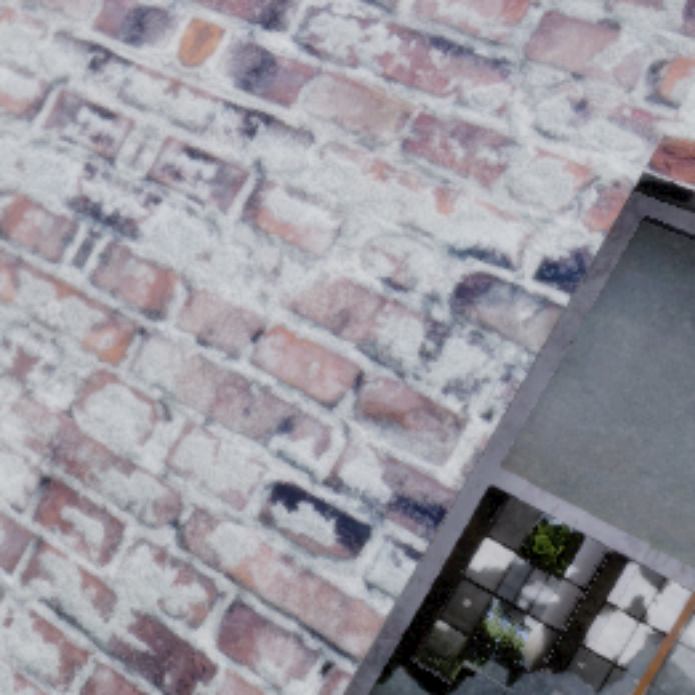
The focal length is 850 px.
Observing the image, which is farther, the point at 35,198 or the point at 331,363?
the point at 35,198

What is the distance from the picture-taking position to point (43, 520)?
2326mm

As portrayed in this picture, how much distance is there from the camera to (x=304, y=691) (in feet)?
6.97

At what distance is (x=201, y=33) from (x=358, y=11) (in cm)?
46

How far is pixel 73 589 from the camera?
2.27 metres

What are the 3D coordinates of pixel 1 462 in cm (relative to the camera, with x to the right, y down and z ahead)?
(-104, 34, 239)

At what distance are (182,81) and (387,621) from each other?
1660 mm

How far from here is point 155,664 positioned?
2.19 meters

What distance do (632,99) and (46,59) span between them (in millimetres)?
1699

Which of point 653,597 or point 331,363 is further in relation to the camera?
point 653,597

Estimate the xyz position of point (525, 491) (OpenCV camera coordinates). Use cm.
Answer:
(44, 38, 228)

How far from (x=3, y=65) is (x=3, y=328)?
0.88 m

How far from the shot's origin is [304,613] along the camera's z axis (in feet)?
7.11

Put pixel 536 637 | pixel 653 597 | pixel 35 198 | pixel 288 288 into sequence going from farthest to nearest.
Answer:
pixel 536 637
pixel 653 597
pixel 35 198
pixel 288 288

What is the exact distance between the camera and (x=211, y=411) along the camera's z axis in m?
2.33

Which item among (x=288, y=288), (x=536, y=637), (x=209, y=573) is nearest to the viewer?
(x=209, y=573)

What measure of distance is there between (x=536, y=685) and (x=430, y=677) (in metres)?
1.59

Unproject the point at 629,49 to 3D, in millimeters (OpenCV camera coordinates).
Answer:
(675, -732, 2381)

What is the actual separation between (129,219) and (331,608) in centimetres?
126

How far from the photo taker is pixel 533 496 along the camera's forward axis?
7.48ft

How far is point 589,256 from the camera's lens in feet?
7.47

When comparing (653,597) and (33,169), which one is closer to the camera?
(33,169)

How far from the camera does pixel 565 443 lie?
9.10 metres
